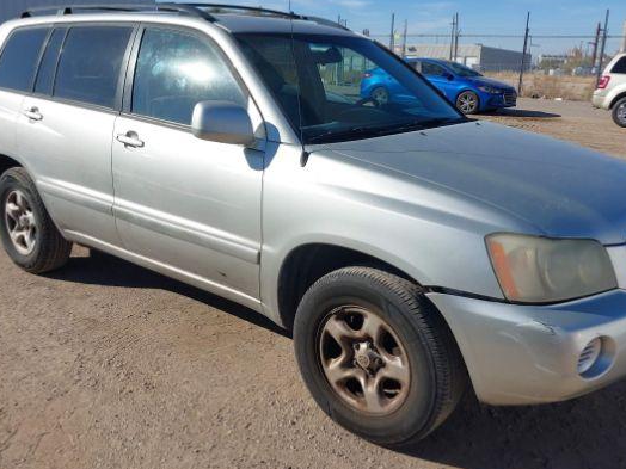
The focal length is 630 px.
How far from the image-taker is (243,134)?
113 inches

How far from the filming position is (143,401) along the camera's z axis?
9.92ft

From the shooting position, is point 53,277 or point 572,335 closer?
point 572,335

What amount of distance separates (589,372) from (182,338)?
221 centimetres

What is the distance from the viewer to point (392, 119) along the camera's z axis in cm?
347

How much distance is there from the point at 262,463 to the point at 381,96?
2164mm

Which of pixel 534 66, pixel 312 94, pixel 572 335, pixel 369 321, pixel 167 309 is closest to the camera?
pixel 572 335

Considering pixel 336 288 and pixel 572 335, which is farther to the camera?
pixel 336 288

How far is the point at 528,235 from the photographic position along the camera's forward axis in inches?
89.8

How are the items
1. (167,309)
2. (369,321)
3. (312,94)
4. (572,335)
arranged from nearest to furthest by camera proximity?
(572,335), (369,321), (312,94), (167,309)

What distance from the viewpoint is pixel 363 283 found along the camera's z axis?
99.9 inches

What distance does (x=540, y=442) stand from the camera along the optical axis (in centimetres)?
276

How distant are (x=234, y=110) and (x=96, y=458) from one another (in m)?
1.61

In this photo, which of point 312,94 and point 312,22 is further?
point 312,22

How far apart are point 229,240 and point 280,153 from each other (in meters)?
0.52

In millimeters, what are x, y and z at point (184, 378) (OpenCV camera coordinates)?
(-656, 738, 3220)

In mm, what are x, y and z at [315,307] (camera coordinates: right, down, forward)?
(13, 318, 2747)

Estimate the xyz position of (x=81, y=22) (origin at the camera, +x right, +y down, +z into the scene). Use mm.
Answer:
(-1497, -1377, 4027)

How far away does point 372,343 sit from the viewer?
8.73 ft

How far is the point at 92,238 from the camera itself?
3.95 m

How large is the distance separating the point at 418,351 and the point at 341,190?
0.73 m

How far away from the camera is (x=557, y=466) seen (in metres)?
2.61

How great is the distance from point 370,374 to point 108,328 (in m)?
1.81
